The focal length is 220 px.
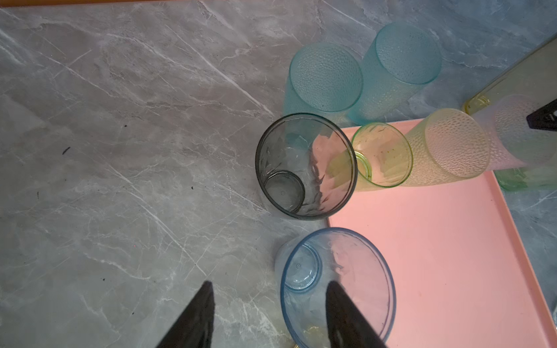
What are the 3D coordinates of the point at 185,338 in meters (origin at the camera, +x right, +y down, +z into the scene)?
(-0.028, 0.045, 0.066)

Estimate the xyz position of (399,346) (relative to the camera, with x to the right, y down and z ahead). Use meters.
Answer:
(0.149, 0.198, 0.284)

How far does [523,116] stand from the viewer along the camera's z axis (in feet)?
0.873

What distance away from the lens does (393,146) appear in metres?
0.278

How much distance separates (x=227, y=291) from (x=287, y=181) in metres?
0.150

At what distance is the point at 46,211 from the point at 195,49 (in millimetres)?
286

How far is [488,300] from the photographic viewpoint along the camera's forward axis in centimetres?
31.1

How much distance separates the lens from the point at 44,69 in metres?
0.306

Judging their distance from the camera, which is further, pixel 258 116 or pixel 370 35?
pixel 370 35

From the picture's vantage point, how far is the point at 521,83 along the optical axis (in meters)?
0.299

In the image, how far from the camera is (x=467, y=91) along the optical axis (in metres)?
0.399

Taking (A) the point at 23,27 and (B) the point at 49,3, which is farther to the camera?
(B) the point at 49,3

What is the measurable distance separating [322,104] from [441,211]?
0.251 meters

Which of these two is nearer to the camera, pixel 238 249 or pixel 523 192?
pixel 238 249

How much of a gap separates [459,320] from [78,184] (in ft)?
1.699

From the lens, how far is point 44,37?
0.318 metres

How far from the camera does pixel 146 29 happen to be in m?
0.342
